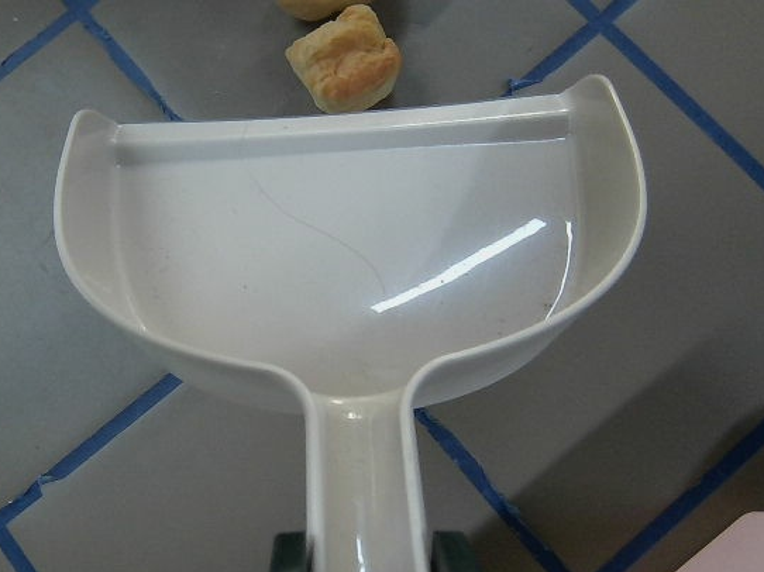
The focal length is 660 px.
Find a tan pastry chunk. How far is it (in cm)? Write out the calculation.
Pixel: (347, 62)
Endpoints: (309, 89), (387, 38)
Size in pixels = √((387 − 309)² + (89 − 38)²) = 93 px
Real size ≈ 5.5 cm
Depth = focal length × real size ÷ size in pixels = 660 × 5.5 ÷ 93 = 39.0 cm
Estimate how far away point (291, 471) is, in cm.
37.7
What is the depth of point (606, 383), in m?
0.37
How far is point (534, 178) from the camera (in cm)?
22.5
